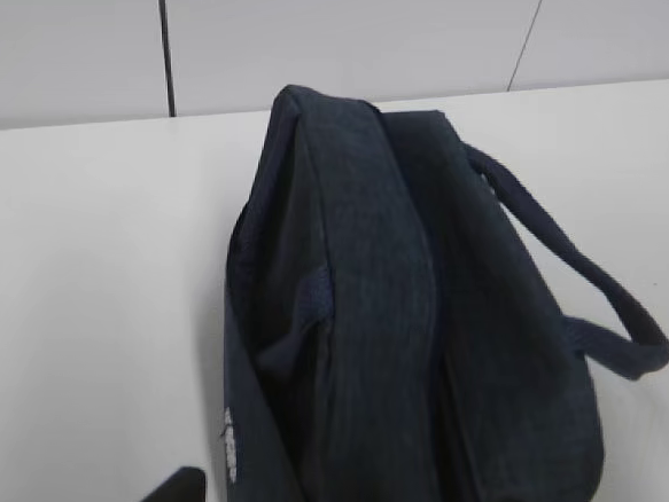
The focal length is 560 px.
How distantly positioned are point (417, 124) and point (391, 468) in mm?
156

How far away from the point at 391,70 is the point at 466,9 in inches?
3.77

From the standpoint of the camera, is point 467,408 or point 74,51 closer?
point 467,408

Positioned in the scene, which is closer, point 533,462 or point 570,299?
point 533,462

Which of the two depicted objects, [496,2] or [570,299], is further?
[496,2]

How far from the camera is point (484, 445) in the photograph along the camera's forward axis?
17.6 centimetres

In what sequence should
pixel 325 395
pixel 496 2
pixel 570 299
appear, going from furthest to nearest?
1. pixel 496 2
2. pixel 570 299
3. pixel 325 395

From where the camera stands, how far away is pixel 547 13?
605 mm

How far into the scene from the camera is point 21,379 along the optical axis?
13.65 inches

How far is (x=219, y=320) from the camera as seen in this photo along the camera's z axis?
0.40m

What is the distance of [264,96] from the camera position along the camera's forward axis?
57.6 centimetres

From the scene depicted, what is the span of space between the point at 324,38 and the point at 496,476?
0.47 m

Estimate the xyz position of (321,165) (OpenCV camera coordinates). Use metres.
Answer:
(-0.005, -0.034, 0.223)

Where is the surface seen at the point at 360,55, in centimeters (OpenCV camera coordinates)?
(2.7, -20.1, 57.3)

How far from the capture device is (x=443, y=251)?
220 mm

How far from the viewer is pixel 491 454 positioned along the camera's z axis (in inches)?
6.86

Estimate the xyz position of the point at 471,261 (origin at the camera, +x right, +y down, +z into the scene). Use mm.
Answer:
(52, 4, 215)

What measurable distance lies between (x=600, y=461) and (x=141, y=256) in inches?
13.64

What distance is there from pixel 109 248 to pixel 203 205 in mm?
85

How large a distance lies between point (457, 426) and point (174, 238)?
320 mm

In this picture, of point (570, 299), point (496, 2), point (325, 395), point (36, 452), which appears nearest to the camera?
point (325, 395)

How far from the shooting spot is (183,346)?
1.242ft

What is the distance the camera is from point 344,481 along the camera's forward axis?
0.17 meters
